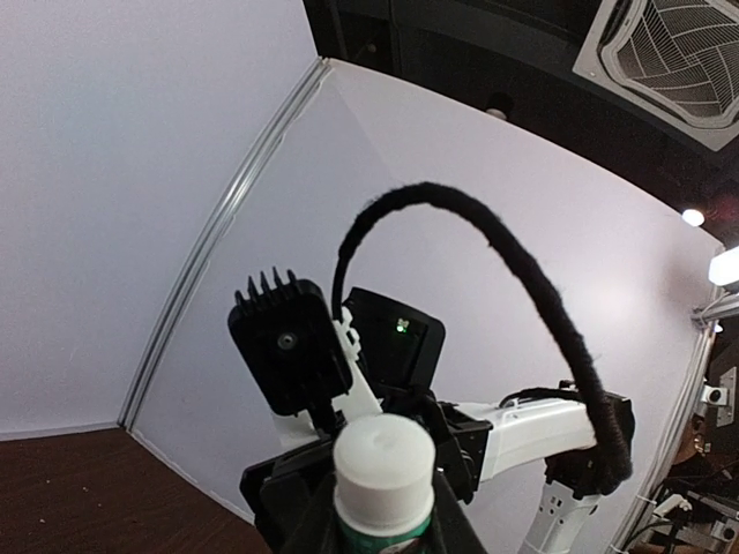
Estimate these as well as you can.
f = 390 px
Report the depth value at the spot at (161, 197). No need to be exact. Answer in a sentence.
The distance between the lens and the spot at (161, 197) is 0.60m.
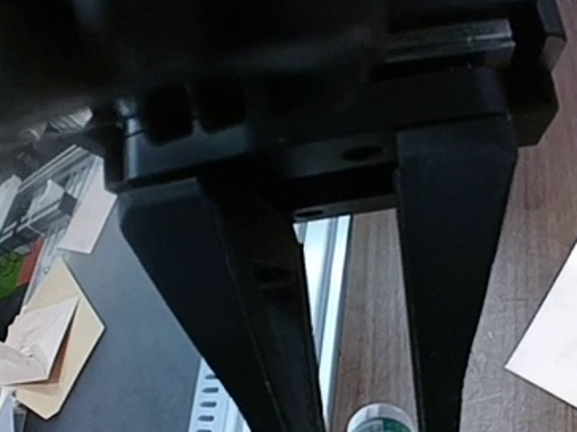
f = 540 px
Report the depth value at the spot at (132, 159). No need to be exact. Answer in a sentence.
The distance between the lens and the spot at (132, 159) is 0.10m.
